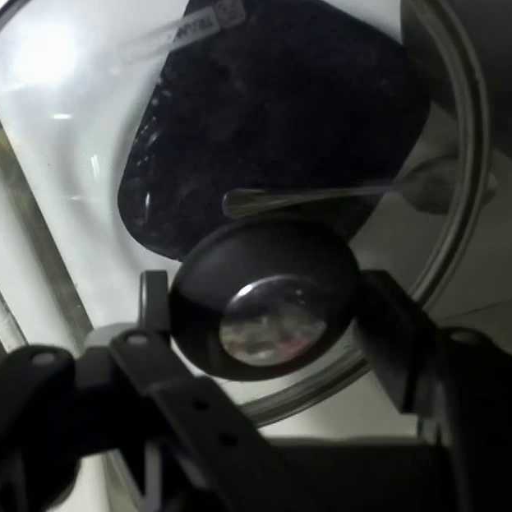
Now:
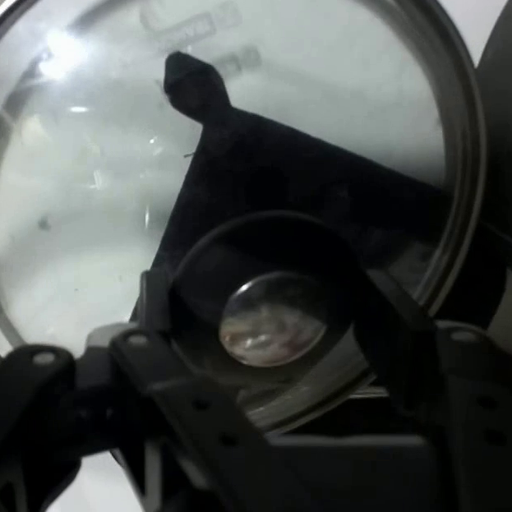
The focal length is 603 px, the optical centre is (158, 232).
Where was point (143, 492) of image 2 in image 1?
on the gripper
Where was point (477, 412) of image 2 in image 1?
on the gripper
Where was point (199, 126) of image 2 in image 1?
out of view
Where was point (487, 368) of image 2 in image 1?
on the gripper
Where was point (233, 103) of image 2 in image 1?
out of view
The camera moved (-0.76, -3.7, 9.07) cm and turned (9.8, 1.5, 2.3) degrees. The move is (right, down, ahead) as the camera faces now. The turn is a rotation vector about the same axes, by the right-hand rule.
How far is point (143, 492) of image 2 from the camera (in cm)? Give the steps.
In image 1: it moves with the camera, so can't triangulate
Depth by eye ≈ 11.1 cm
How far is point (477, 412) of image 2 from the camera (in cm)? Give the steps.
In image 1: it moves with the camera, so can't triangulate
Depth by eye ≈ 9.3 cm
